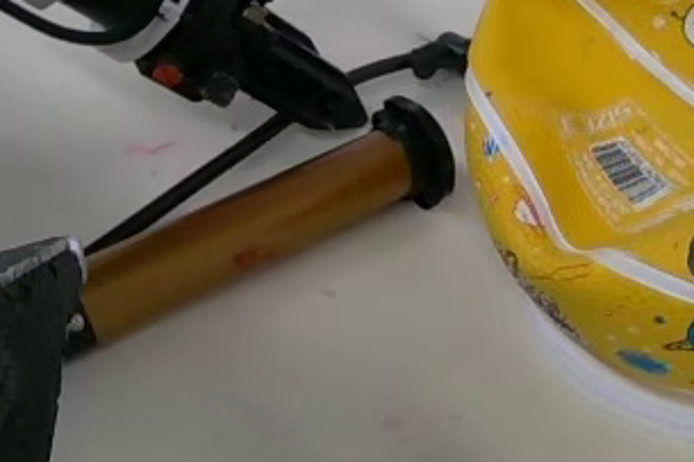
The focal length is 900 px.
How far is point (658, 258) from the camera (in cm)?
22.7
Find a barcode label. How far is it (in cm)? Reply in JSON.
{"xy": [629, 169], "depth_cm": 27.3}
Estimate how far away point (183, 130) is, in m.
0.398
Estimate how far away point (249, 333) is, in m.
0.313
